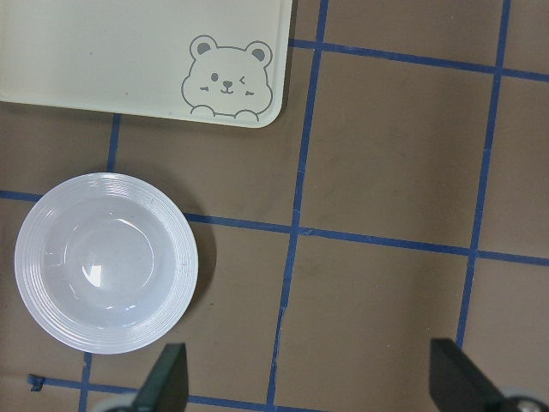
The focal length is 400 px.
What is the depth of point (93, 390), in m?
0.522
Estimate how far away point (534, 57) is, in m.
0.511
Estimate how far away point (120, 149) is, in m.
0.511
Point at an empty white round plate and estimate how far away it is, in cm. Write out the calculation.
Pixel: (105, 263)
Endpoints: (15, 263), (197, 263)
Size in the image = 197 − 15 = 182 px
Real size ≈ 22.1 cm
Distance from the camera = focal length × real size / size in the image = 400 × 22.1 / 182 = 48.6 cm
